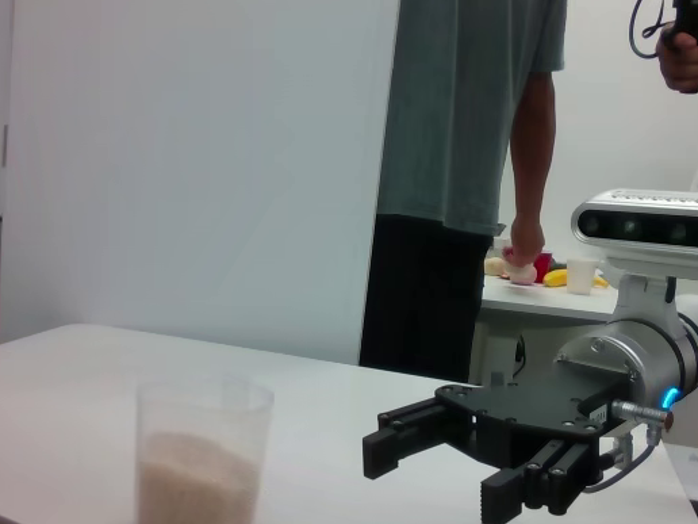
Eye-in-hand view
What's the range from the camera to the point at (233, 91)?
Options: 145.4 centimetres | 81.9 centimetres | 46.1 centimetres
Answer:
81.9 centimetres
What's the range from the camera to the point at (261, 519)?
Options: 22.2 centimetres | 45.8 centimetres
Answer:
45.8 centimetres
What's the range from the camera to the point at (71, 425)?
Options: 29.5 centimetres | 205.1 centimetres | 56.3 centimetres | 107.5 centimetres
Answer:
56.3 centimetres
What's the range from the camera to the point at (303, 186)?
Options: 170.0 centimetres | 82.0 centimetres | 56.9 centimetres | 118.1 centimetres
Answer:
82.0 centimetres
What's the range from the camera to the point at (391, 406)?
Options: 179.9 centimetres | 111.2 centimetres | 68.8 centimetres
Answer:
68.8 centimetres
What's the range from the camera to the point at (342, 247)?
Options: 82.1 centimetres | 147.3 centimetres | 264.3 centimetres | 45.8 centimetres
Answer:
82.1 centimetres
